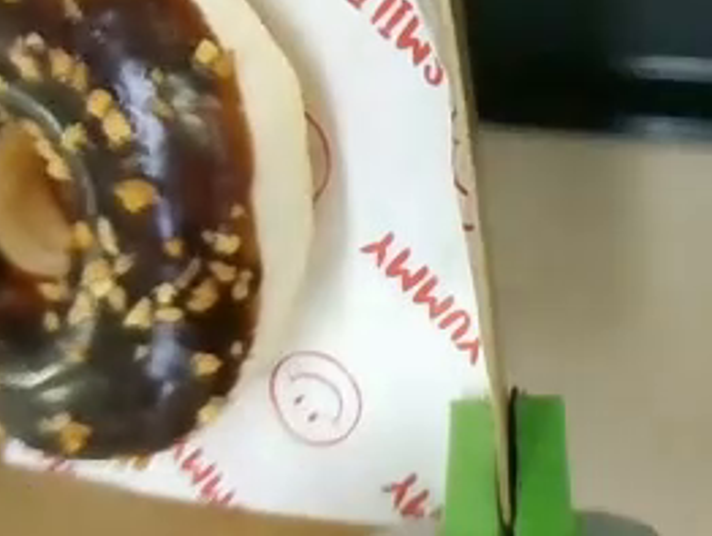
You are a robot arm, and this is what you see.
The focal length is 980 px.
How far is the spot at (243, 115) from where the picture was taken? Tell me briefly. I'd say 141 millimeters.
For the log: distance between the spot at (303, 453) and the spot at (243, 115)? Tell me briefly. About 74 millimeters, straight-line.
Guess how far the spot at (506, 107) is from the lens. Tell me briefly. About 242 millimeters.
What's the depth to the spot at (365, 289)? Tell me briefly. It's 170 millimeters away.
